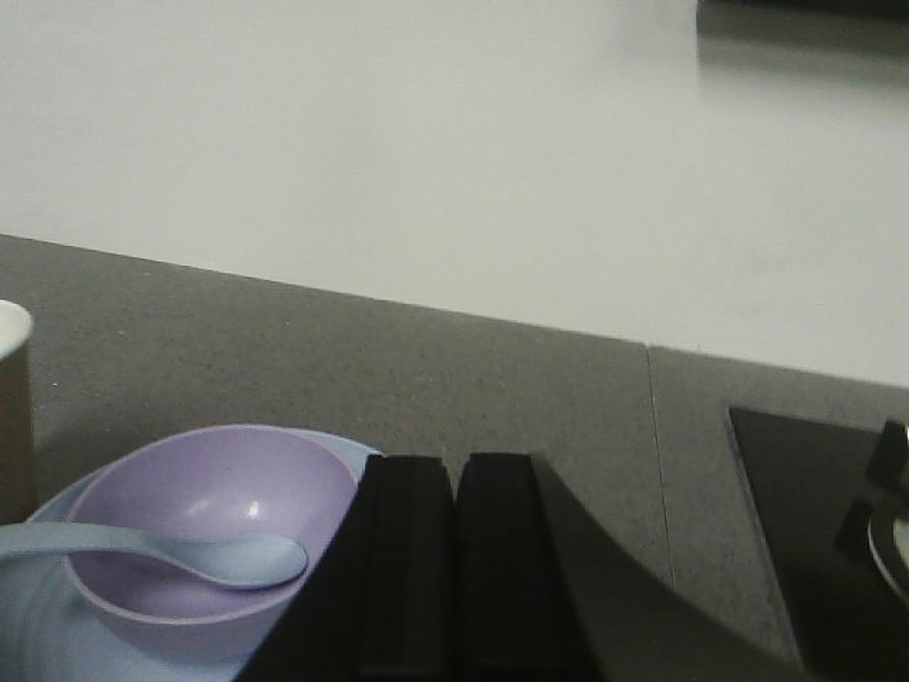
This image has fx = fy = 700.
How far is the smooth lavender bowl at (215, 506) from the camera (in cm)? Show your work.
Physical span ≈ 13.2 cm
Endpoints: (120, 635), (273, 428)
Span in the image = √((273 − 120)² + (635 − 428)²) = 257 px
Depth = focal length × physical span ÷ span in the image = 700 × 13.2 ÷ 257 = 36.0 cm
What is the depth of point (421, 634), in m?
0.073
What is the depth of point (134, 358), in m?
0.576
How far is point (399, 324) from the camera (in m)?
0.671
